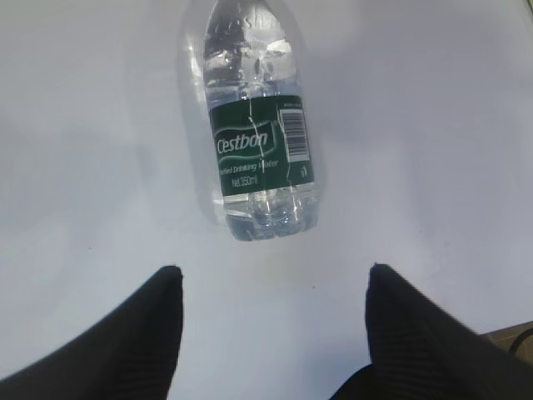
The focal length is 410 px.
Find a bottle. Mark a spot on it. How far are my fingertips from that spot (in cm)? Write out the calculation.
Where the fingertips would meet: at (274, 294), depth ≈ 12.0 cm
Bottle: at (251, 75), depth ≈ 23.5 cm
Forward = object depth − fingertip depth = 23.5 − 12.0 = 11.5 cm
Right of the fingertips ≈ -1.1 cm
Down from the fingertips ≈ -9.5 cm
Distance = √(forward² + right² + down²) = √(11.5² + (-1.1)² + (-9.5)²) = 15.0 cm
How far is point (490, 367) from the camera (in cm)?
7.0
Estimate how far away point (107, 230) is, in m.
0.280
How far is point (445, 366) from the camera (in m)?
0.072
